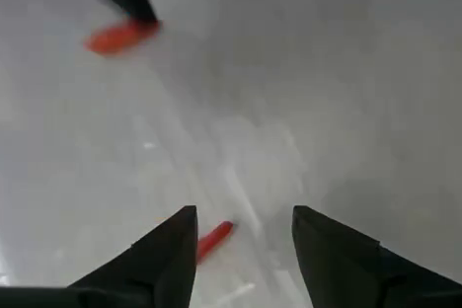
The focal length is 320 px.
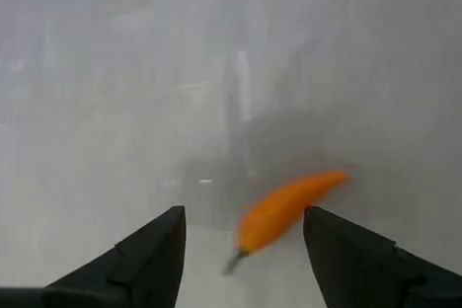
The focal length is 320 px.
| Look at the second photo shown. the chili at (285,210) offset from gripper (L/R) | 1.6 centimeters right |
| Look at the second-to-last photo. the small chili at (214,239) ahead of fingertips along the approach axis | 6.9 centimeters |
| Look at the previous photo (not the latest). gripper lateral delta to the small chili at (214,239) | 1.3 centimeters left |
